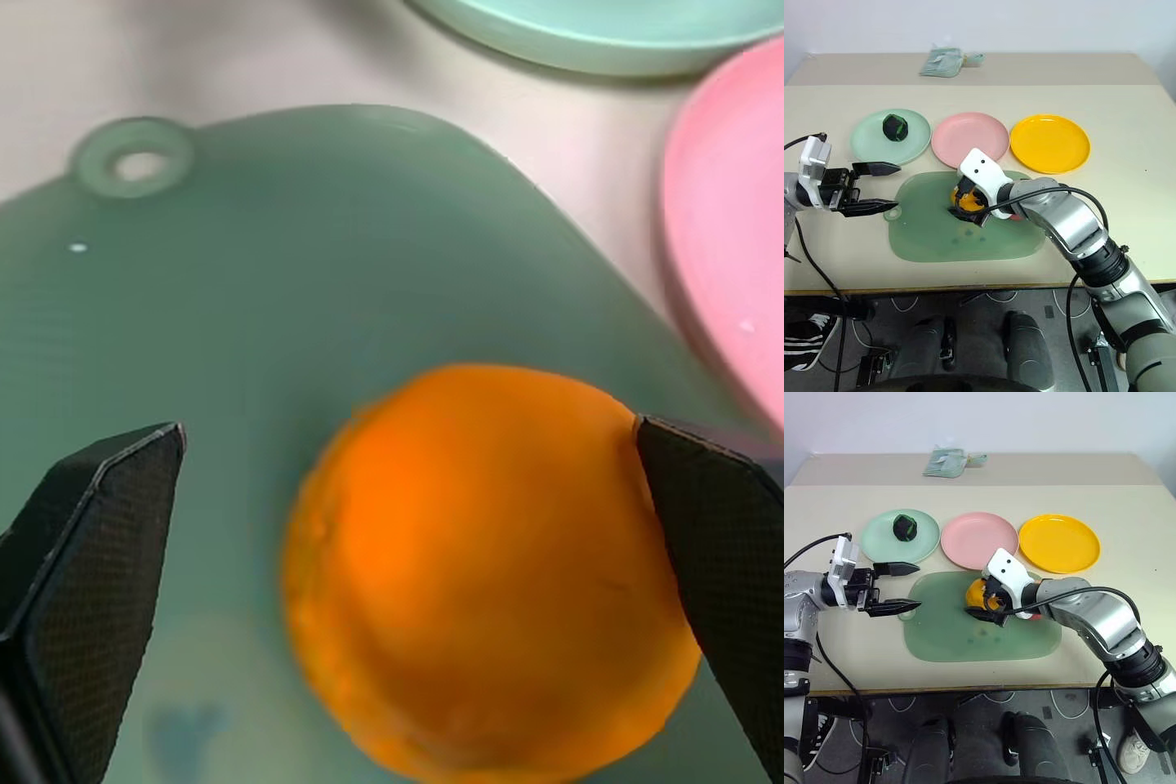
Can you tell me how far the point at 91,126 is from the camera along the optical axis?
8.05 inches

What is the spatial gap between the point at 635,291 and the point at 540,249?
0.029 m

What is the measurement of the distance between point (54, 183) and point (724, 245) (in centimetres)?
20.6

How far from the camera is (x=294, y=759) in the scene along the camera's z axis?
127 millimetres

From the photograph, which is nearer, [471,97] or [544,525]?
[544,525]

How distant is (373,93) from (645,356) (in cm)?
12.7

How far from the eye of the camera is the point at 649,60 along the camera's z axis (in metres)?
0.230

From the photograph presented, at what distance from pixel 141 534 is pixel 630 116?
0.217 m

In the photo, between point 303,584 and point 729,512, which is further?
point 303,584

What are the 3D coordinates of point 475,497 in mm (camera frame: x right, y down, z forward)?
(12, 15, 95)

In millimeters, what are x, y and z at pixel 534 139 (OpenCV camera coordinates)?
(48, -85, 219)

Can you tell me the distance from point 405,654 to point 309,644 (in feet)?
0.063

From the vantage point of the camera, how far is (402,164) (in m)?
0.208

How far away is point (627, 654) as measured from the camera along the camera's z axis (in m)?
0.089

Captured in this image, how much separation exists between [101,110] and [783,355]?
0.733ft

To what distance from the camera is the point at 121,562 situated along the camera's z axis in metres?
0.072

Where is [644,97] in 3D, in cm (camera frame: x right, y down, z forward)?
(8.8, -10.3, 23.2)

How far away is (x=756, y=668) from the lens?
74mm

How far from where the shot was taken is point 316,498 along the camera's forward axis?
0.099 meters

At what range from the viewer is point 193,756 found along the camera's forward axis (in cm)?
12.7

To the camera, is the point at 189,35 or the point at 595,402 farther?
the point at 189,35

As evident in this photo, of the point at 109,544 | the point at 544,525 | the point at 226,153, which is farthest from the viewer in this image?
the point at 226,153

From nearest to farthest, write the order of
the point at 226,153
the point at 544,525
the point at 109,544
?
the point at 109,544
the point at 544,525
the point at 226,153
